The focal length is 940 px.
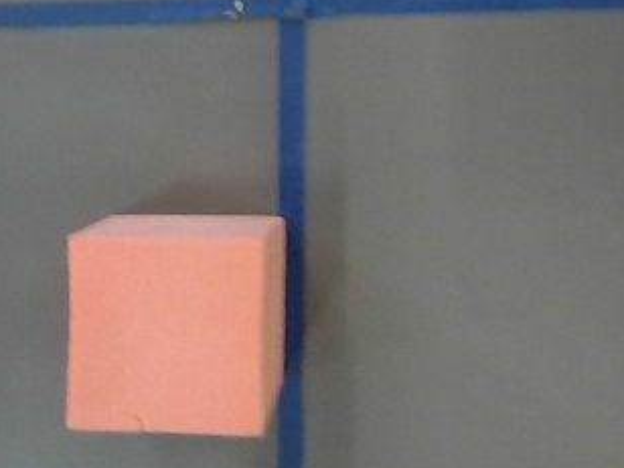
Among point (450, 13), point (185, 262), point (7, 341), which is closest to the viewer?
point (185, 262)

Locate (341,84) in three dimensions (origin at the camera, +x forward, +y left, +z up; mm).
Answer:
(325, -10, 52)

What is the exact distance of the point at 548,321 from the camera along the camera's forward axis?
33.5 centimetres

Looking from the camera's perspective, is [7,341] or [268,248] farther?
[7,341]

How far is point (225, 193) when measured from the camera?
332mm

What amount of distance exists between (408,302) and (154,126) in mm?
109

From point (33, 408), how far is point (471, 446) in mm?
159

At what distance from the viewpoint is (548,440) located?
1.119 ft

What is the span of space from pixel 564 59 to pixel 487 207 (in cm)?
5.6

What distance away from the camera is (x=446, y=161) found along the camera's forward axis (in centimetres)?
32.8

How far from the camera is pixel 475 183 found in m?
0.33

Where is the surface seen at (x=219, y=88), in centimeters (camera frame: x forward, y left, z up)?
(32.7, 3.2, 5.1)

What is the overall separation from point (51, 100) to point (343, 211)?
0.365 ft

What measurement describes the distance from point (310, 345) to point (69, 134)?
0.376 ft

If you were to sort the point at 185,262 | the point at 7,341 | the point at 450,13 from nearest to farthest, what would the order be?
the point at 185,262, the point at 450,13, the point at 7,341

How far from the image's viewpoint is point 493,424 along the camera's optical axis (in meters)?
0.34

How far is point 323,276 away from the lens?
1.101 ft

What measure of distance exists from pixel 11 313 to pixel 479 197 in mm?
174

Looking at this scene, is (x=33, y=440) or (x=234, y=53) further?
(x=33, y=440)

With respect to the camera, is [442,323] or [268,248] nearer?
[268,248]

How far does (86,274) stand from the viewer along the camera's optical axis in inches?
10.93

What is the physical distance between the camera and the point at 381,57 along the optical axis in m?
0.32

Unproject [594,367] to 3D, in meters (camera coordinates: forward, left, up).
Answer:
(0.336, -0.097, -0.046)
